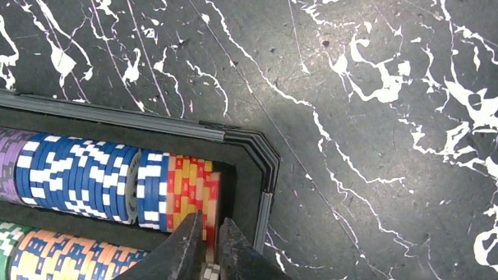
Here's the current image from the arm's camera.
What left-right shift would put the TCP in line with the case @ column 242, row 152 (centimetres)?
right: 1.5
Along the viewing direction, how far away is the case @ column 242, row 152 (centimetres)?
16.9
